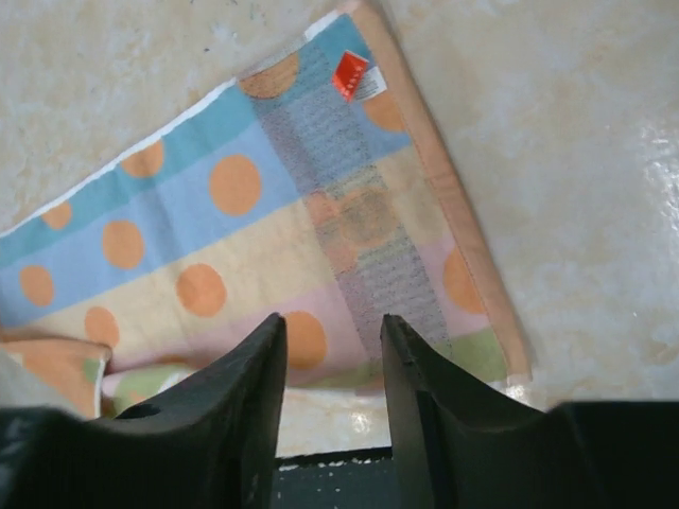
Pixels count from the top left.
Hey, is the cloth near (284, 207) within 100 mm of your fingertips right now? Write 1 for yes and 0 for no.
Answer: 0
